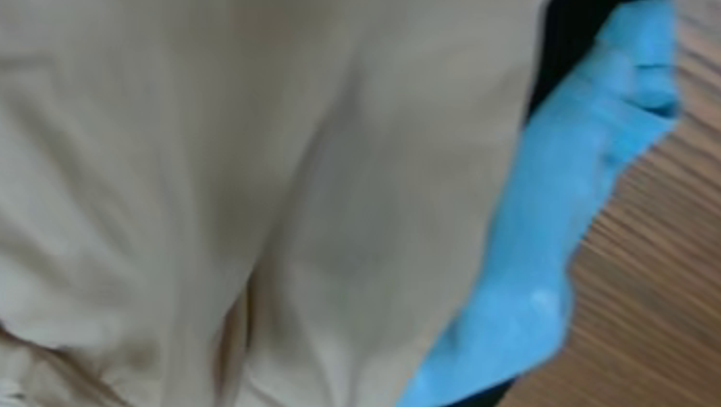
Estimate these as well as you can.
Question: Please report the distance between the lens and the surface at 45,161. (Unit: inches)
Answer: The surface at 45,161 sits about 6.2 in away.

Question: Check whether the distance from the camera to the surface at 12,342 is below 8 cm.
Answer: No

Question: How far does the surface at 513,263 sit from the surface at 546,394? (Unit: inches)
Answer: My estimate is 3.4 in.

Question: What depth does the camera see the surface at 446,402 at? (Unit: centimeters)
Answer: 22.3 cm, roughly.

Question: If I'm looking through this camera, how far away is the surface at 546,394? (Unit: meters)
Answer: 0.249 m, roughly.

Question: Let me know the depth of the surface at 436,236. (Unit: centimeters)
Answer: 16.1 cm from the camera.

